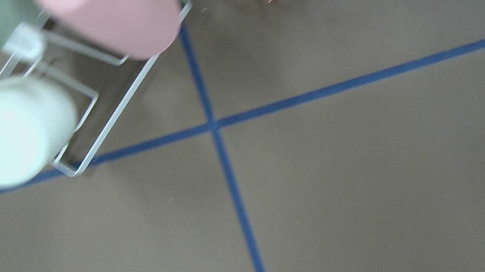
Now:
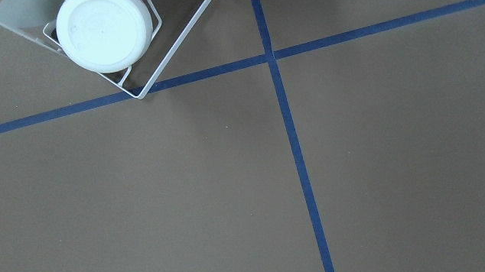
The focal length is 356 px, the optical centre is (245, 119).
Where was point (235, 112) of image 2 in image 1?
[178, 185]
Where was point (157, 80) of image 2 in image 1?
[96, 154]
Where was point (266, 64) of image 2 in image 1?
[209, 133]
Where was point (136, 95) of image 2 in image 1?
[74, 172]
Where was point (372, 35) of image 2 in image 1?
[315, 100]
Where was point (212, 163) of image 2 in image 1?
[155, 239]
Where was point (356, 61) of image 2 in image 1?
[300, 127]
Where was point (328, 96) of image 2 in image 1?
[273, 165]
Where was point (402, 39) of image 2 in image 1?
[347, 103]
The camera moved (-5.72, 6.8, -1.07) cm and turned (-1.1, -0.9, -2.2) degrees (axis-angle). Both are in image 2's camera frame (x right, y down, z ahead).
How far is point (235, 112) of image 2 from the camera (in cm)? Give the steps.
In image 1: (178, 185)
Lens distortion: small
Corrected for the turn = (178, 185) rotated by (1.1, 0.9, 2.2) degrees = (182, 175)
Disparity in y = 175 − 112 = 63 px
Pixels from centre = 175 − 119 = 56 px
Depth = (focal length × move down − pixels from centre × move ahead) ÷ disparity = (356 × 6.8 − 56 × (-1.07)) ÷ 63 = (2420.8 − (-59.92)) ÷ 63 = 2480.72 ÷ 63 = 39.4 cm
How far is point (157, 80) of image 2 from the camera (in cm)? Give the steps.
In image 1: (96, 154)
Lens distortion: small
Corrected for the turn = (96, 154) rotated by (1.1, 0.9, 2.2) degrees = (102, 141)
Disparity in y = 141 − 80 = 61 px
Pixels from centre = 141 − 119 = 22 px
Depth = (focal length × move down − pixels from centre × move ahead) ÷ disparity = (356 × 6.8 − 22 × (-1.07)) ÷ 61 = (2420.8 − (-23.54)) ÷ 61 = 2444.34 ÷ 61 = 40.1 cm
